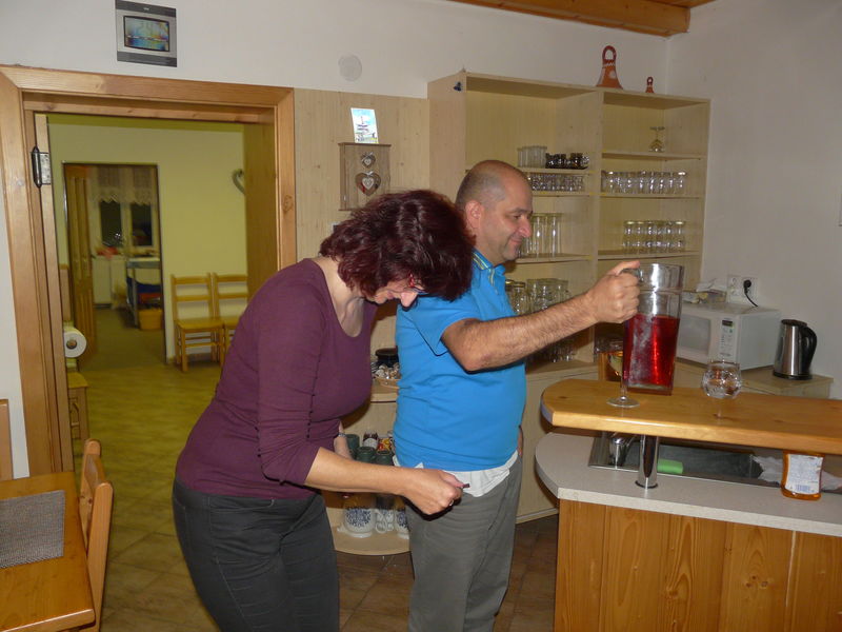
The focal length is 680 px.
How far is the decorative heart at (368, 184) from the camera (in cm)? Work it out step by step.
Endpoints: (355, 181), (381, 181)
Real size ≈ 11.5 cm
Size in pixels = 381 - 355 = 26 px
Depth = focal length · real size / size in pixels = 680 · 11.5 / 26 = 300.8 cm
